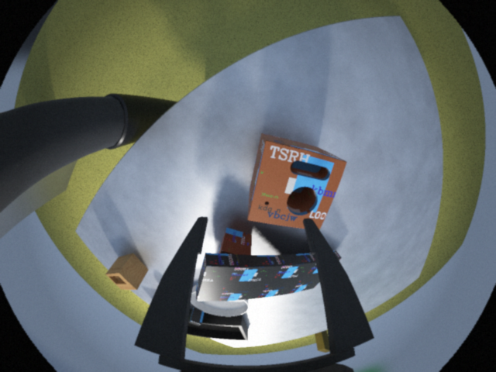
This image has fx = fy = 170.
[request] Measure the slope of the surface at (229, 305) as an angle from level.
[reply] About 1 degree
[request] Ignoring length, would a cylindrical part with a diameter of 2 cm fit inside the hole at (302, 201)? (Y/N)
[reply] Y
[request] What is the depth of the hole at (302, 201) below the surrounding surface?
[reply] About 4 cm
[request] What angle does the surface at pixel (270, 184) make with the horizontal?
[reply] About 0 degrees
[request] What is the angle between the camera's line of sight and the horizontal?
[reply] About 67 degrees
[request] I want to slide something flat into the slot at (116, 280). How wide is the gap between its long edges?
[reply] About 3 cm
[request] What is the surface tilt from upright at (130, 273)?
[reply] About 0 degrees
